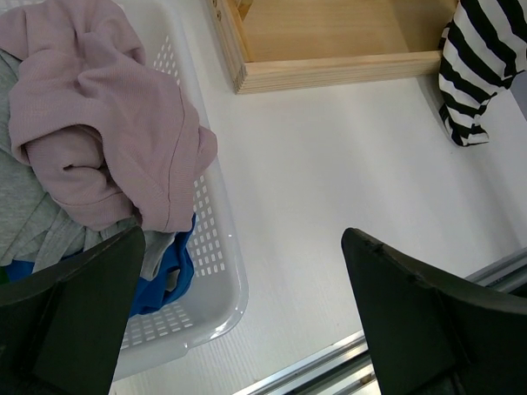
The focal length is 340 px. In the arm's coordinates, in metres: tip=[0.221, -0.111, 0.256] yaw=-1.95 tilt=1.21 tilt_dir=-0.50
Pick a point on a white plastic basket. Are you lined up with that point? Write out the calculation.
White plastic basket: at (160, 338)
Where the gripper would land, going straight down: (182, 270)
Offset right in the image ≈ -0.020 m
Offset up in the image ≈ -0.055 m
Image right, in the arm's axes = (cos(yaw), sin(yaw)) = (cos(-1.95), sin(-1.95)) = (-0.370, -0.929)
Image up, in the arm's axes = (-sin(yaw), cos(yaw)) = (0.929, -0.370)
Move = offset right × image right + offset up × image up = -0.020 × (-0.370, -0.929) + (-0.055) × (0.929, -0.370) = (-0.044, 0.039) m
Target = tip + move = (0.221, -0.111) + (-0.044, 0.039) = (0.177, -0.072) m
Distance to move = √((-0.044)² + 0.039²) = 0.059 m
Lined up (within 0.02 m)? 0.059 ≥ 0.02, so no
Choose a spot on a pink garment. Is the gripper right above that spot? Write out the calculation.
Pink garment: at (106, 130)
Where the gripper would land, going straight down: (182, 270)
Offset right in the image ≈ -0.071 m
Offset up in the image ≈ 0.073 m
Image right, in the arm's axes = (cos(yaw), sin(yaw)) = (cos(-1.95), sin(-1.95)) = (-0.370, -0.929)
Image up, in the arm's axes = (-sin(yaw), cos(yaw)) = (0.929, -0.370)
Move = offset right × image right + offset up × image up = -0.071 × (-0.370, -0.929) + 0.073 × (0.929, -0.370) = (0.094, 0.039) m
Target = tip + move = (0.221, -0.111) + (0.094, 0.039) = (0.315, -0.072) m
Distance to move = √(0.094² + 0.039²) = 0.102 m
Lined up (within 0.02 m)? 0.102 ≥ 0.02, so no
